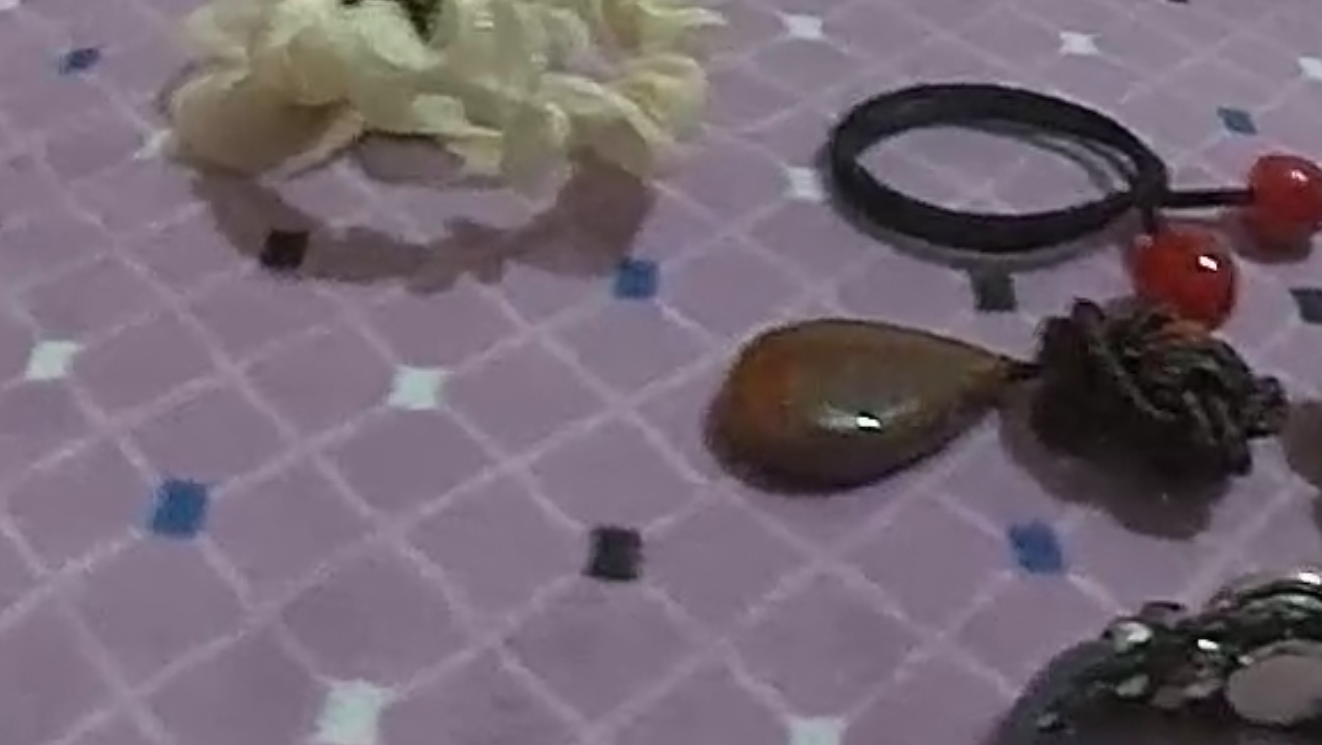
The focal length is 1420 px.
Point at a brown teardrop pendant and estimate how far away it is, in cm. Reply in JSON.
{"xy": [855, 402], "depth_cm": 18.0}
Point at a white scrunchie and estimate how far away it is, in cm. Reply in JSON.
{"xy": [443, 46], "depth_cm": 17.7}
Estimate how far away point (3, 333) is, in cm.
17.7
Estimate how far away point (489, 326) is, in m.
0.192
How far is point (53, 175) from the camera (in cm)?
20.3
